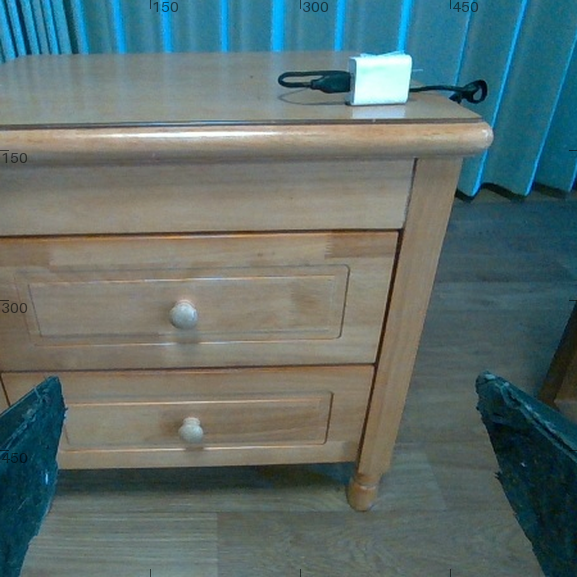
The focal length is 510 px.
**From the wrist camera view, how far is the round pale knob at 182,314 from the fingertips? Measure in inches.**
Around 13.9 in.

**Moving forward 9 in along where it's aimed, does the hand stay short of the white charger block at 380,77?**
Yes.

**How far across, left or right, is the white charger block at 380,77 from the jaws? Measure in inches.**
Right by 4.7 in.

